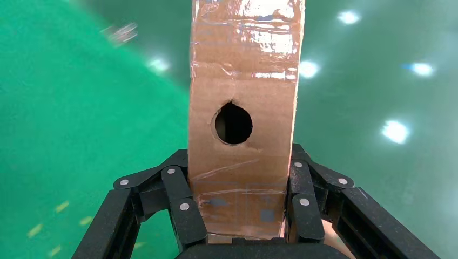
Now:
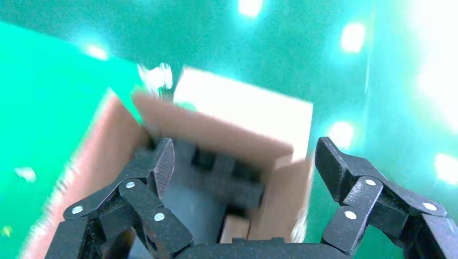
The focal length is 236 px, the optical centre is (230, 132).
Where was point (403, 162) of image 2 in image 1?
out of view
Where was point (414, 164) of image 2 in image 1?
out of view
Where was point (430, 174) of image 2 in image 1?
out of view
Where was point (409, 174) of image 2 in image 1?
out of view
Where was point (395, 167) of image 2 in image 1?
out of view
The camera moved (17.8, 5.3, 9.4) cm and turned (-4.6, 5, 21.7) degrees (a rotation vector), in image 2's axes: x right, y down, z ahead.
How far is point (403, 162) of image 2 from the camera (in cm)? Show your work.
Same point in image 1: out of view, so can't triangulate
Depth ≈ 55.6 cm
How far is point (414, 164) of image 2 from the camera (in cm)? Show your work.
Same point in image 1: out of view, so can't triangulate
Depth ≈ 55.9 cm
